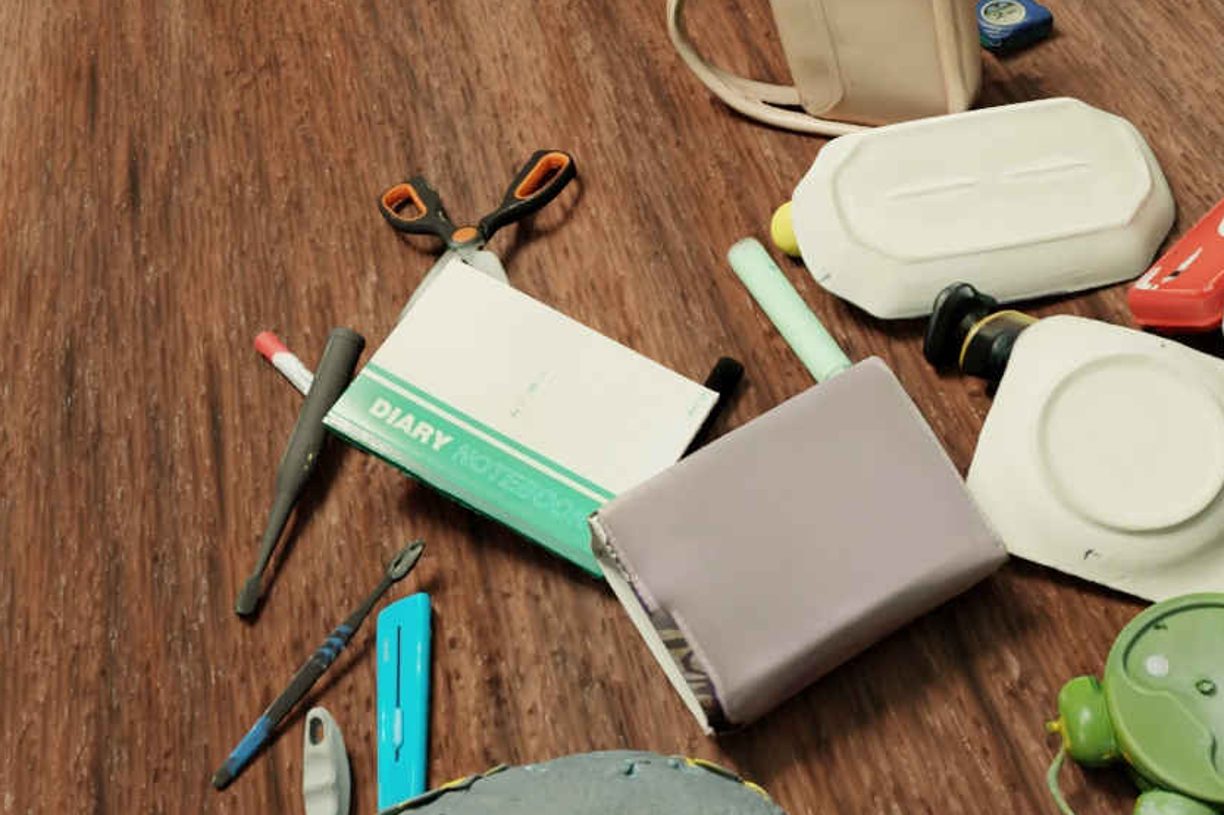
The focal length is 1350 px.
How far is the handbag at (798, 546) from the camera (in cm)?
77.4
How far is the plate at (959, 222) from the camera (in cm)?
92.8
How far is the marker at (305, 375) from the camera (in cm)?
96.7
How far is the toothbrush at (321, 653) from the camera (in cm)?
81.9
